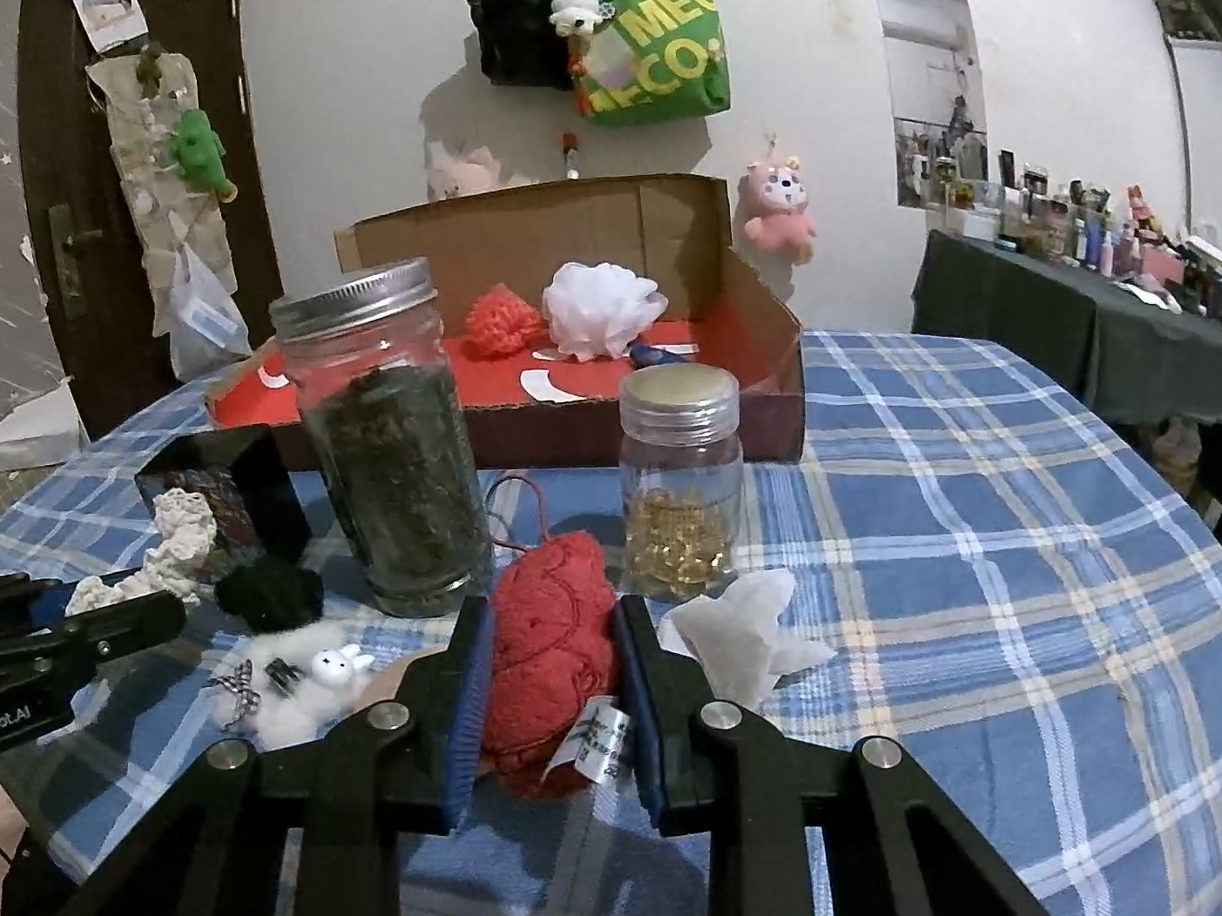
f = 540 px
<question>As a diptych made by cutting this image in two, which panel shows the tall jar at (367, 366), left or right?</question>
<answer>left</answer>
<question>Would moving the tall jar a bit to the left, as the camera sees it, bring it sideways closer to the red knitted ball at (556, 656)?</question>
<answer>no</answer>
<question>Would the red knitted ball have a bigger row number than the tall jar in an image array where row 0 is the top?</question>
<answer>yes</answer>
